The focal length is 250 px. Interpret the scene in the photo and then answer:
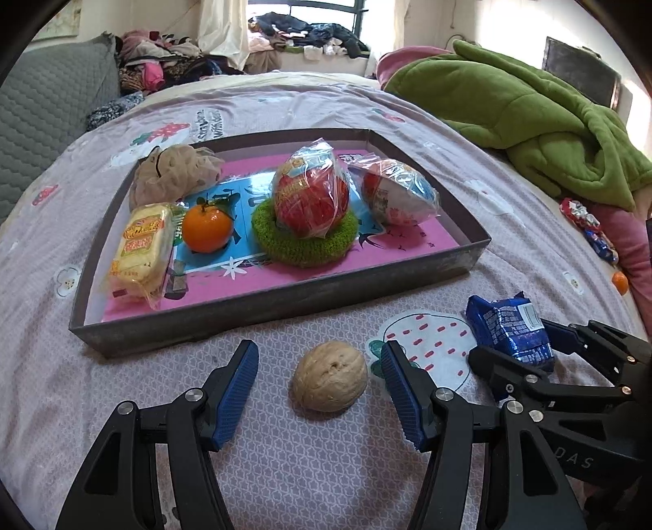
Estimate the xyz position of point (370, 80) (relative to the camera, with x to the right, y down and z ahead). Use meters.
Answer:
(0.255, -1.049, 1.008)

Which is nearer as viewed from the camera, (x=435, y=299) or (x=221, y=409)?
(x=221, y=409)

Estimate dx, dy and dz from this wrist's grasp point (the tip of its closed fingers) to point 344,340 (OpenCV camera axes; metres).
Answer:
(0.013, -0.002, 0.004)

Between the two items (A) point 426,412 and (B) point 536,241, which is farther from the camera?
(B) point 536,241

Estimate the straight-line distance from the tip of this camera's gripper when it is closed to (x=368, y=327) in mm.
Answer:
30

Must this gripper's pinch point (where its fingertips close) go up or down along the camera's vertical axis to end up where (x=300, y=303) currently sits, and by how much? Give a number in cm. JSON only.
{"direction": "up", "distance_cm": 2.2}

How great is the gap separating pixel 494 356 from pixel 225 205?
195mm

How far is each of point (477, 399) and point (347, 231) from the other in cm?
13.4

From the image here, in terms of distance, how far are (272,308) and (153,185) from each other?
16.9 centimetres

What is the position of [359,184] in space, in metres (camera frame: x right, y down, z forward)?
(0.030, -0.076, 0.192)

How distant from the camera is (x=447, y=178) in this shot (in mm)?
282

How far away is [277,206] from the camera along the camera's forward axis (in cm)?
14.7

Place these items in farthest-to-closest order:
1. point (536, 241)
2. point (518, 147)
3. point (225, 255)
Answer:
point (518, 147) > point (536, 241) > point (225, 255)

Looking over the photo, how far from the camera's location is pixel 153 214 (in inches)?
6.15

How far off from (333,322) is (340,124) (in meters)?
0.372

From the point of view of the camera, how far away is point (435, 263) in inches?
6.01

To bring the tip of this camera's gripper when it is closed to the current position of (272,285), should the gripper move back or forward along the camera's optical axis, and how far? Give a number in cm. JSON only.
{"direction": "forward", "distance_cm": 2.6}

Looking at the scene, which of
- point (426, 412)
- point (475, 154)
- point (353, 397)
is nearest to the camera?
point (426, 412)

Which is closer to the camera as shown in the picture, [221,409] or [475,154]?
[221,409]

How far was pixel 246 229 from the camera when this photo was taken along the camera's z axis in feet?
0.611

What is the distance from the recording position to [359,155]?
28.4 centimetres

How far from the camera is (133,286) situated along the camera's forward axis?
12.4 cm

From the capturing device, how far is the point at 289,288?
0.125 metres

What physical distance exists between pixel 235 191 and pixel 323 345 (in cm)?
17.7

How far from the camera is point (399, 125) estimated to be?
0.399 meters

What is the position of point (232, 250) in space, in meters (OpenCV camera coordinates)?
(-0.065, -0.021, 0.172)

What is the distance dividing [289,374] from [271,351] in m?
0.016
